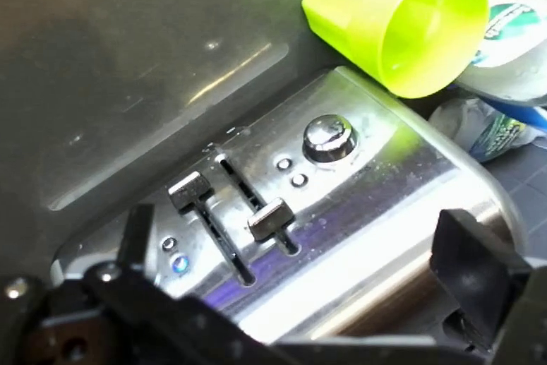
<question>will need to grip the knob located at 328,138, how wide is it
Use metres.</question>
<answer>Roughly 0.035 m.</answer>
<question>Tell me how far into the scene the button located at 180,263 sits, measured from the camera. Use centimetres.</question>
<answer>It's about 35.1 cm away.</answer>
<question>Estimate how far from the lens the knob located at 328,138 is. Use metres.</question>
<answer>Around 0.351 m.</answer>
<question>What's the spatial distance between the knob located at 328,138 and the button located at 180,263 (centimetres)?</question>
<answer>Around 13.2 cm.</answer>
